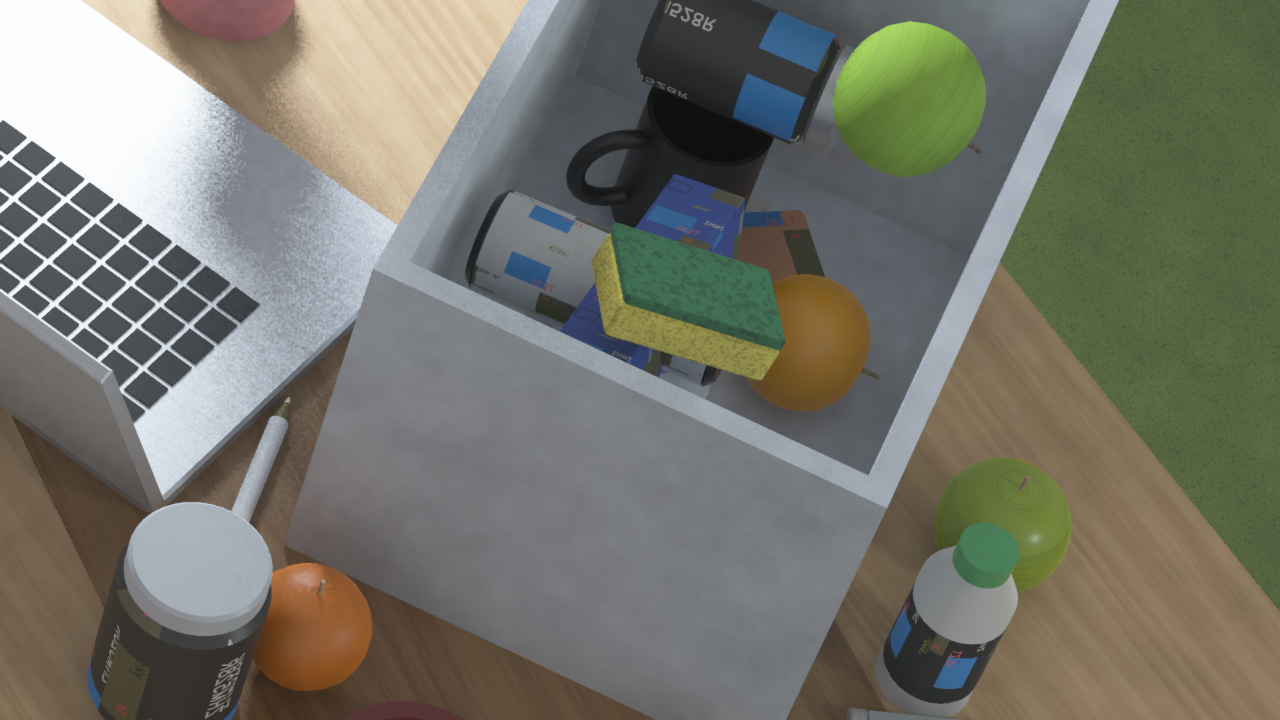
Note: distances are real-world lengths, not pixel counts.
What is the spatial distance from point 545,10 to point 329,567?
28.9 centimetres

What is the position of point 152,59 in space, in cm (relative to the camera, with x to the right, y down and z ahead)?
(-25.5, -15.7, 262.4)

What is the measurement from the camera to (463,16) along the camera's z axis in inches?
106.84

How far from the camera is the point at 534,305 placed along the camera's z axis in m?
2.465

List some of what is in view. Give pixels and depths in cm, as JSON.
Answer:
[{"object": "sponge", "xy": [687, 302], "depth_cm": 238.3}, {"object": "bottle", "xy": [950, 624], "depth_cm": 243.8}]

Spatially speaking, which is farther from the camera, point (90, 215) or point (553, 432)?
point (90, 215)

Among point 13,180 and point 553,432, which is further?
point 13,180

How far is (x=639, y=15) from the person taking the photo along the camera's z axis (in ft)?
8.705

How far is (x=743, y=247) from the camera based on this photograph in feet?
8.707

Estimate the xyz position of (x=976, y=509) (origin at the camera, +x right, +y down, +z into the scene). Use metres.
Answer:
(0.169, 0.075, 2.516)

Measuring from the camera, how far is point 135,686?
2.339m

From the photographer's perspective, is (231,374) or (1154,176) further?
(1154,176)

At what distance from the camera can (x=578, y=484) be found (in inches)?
92.69

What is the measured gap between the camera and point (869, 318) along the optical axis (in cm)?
264.7

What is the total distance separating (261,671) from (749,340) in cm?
28.3

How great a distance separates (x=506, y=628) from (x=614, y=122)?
35.5 cm

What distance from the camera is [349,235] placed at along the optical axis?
258.3 cm

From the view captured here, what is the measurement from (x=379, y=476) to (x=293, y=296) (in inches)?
7.01
